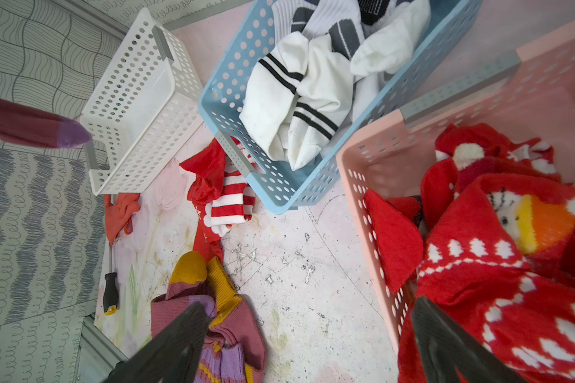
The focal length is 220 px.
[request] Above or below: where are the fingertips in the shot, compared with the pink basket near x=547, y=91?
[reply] below
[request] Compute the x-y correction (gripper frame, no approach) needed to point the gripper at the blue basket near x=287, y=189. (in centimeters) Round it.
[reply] 3 to the left; 4 down
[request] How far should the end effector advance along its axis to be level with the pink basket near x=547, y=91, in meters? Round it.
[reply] 0.15
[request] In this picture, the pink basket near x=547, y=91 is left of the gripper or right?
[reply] right
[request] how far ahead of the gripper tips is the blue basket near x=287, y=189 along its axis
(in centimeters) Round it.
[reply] 19
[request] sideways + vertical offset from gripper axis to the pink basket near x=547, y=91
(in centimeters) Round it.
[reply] 22 to the right; 7 up
